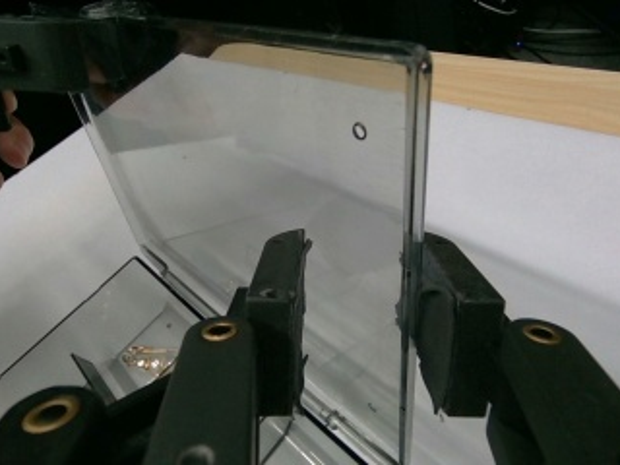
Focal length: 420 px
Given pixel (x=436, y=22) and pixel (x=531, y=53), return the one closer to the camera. Pixel (x=436, y=22)
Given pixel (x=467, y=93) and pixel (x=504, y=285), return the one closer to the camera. Pixel (x=504, y=285)
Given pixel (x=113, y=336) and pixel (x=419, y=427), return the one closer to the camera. Pixel (x=419, y=427)
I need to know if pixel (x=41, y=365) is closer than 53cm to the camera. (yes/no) Yes
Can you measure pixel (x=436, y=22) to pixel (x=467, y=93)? 102.3cm
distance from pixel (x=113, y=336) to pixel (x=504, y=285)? 21.9cm
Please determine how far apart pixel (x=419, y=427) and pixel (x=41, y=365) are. 19.5cm
